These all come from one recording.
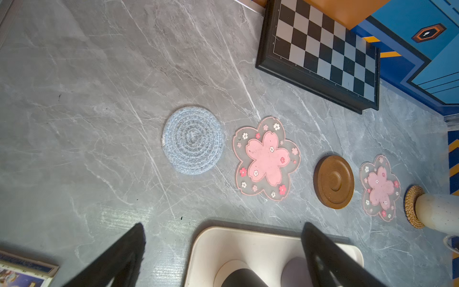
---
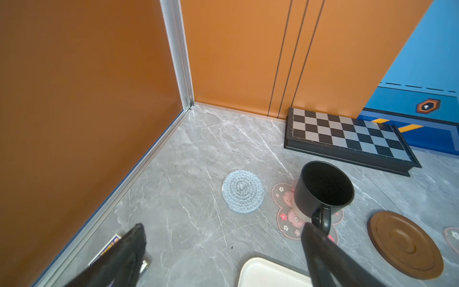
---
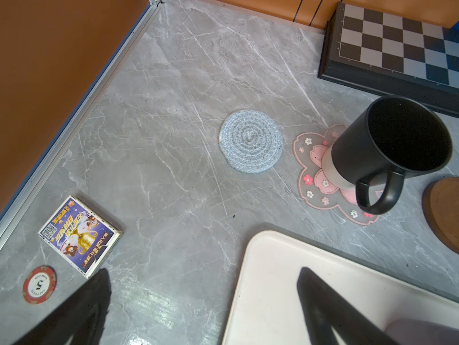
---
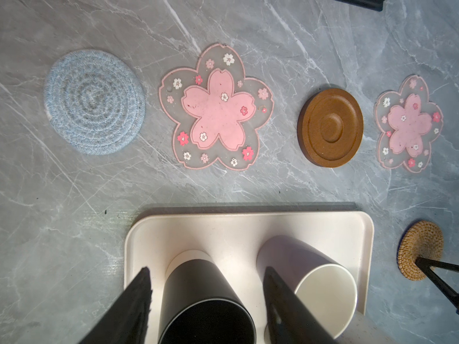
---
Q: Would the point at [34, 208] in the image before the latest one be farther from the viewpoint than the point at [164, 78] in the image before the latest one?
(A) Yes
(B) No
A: B
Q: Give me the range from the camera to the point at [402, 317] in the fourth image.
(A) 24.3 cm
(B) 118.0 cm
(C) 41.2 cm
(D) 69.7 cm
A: C
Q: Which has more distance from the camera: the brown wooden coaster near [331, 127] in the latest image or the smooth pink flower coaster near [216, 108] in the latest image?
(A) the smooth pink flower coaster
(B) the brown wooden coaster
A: B
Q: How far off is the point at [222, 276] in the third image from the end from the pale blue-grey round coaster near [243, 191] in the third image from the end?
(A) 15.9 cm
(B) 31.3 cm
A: A
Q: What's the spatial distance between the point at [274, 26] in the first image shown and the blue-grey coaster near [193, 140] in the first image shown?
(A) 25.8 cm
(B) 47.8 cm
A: A
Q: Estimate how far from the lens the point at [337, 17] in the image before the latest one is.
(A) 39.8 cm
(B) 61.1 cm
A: A
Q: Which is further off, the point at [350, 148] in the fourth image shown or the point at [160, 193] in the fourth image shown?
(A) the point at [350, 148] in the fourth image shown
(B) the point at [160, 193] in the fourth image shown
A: A
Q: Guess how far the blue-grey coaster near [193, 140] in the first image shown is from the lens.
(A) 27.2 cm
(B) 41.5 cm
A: A
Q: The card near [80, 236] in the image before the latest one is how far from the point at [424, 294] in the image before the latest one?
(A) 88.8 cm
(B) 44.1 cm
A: B
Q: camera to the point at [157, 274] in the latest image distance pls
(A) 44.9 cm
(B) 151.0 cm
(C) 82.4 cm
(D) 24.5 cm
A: D
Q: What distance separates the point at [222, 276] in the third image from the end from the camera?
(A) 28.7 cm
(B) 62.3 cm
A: A
